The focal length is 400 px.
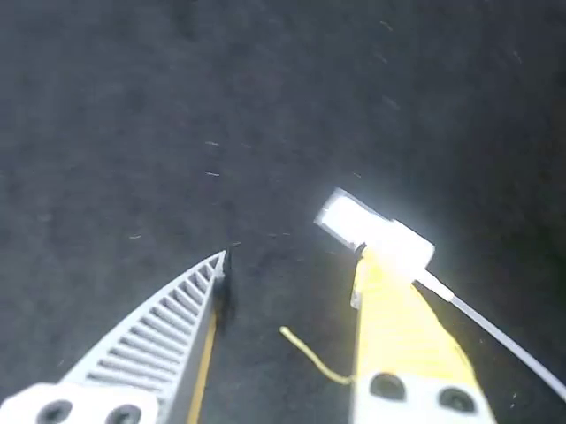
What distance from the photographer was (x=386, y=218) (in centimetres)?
17.3

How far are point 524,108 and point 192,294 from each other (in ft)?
0.48

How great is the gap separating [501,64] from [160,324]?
159 mm

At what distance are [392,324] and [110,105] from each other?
0.16 meters

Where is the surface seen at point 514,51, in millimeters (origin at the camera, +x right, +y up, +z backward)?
(95, 61, -159)

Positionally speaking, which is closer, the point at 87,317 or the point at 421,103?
the point at 421,103

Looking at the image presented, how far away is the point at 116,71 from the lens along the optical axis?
0.610 feet

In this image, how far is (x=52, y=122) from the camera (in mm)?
193

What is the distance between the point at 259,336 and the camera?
18.5cm

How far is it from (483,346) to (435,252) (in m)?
0.04

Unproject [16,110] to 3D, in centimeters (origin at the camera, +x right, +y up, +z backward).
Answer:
(-12.4, 4.6, -19.5)

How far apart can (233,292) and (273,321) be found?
0.074ft

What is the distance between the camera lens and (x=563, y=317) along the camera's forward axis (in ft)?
0.54

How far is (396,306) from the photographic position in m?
0.10

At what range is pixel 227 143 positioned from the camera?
0.595 feet

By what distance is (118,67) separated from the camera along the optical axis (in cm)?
18.5

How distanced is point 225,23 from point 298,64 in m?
0.04

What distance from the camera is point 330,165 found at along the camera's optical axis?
0.17 m

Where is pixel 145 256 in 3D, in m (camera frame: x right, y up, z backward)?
(-0.060, -0.024, -0.191)
